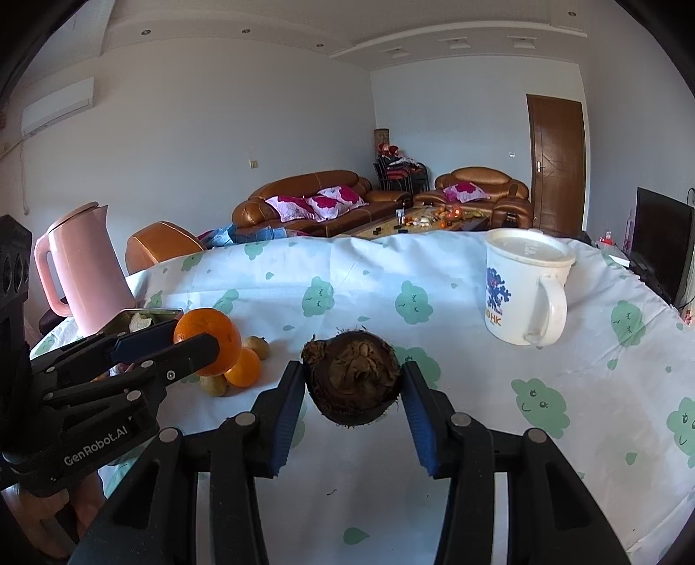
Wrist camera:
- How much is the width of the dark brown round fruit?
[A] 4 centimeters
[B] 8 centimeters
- [A] 4 centimeters
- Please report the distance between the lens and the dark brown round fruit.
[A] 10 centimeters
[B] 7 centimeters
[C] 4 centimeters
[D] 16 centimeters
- [A] 10 centimeters
